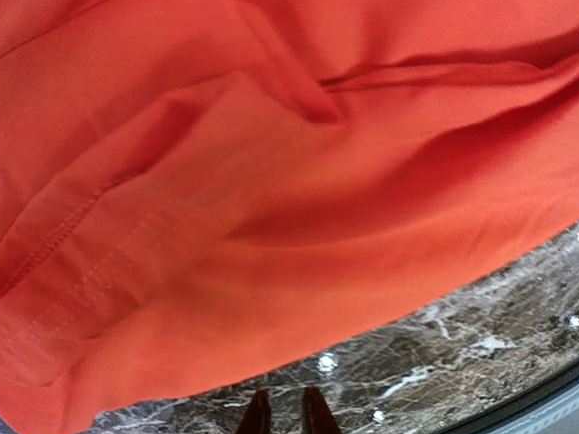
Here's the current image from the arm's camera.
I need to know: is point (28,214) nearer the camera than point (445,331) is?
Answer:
Yes
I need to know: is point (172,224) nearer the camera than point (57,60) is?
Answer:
No
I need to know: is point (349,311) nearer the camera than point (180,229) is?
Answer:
No
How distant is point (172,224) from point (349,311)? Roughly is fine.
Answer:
6 cm
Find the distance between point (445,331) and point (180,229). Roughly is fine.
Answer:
12 cm
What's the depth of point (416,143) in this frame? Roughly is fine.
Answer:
8 cm
